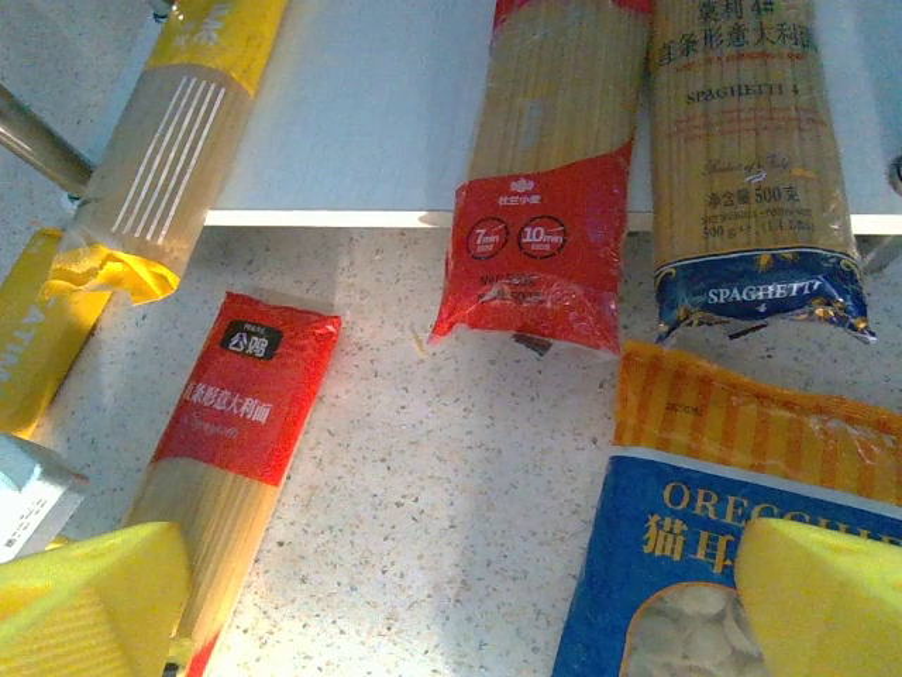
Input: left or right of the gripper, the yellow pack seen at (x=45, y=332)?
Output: left
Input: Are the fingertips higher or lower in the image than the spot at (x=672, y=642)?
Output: higher
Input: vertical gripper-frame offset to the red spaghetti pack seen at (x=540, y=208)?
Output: up 1.9 centimeters
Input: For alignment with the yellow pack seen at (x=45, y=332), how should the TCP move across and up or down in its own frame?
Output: left 27.9 centimeters, down 8.4 centimeters
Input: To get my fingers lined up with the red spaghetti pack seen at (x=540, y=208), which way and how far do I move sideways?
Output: right 3.6 centimeters
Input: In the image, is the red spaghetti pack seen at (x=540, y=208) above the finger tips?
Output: yes
